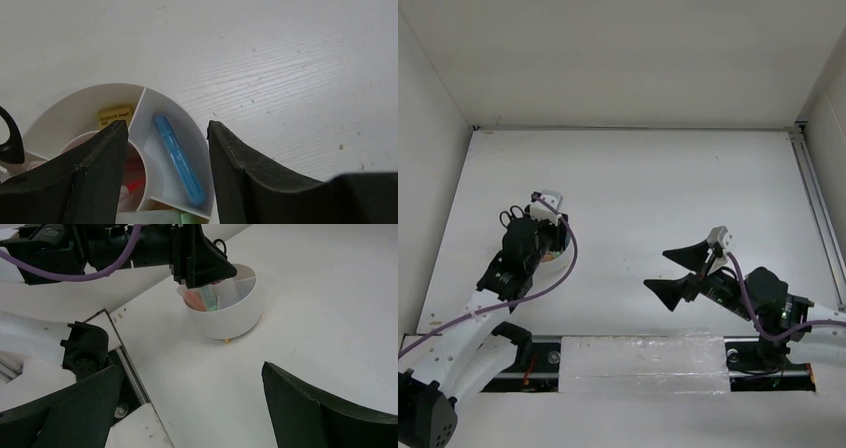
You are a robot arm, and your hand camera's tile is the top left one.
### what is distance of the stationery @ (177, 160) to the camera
21 cm.

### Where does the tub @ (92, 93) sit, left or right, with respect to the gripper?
Left.

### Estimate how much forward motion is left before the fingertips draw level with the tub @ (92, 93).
6 cm.

